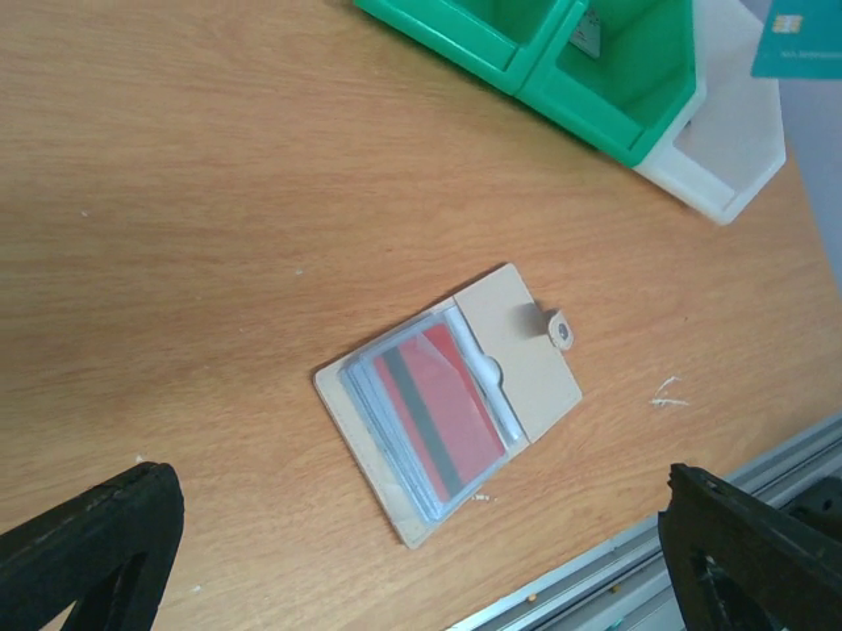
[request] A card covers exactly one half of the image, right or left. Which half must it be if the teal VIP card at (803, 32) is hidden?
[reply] right
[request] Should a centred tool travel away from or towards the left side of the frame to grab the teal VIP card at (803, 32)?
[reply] away from
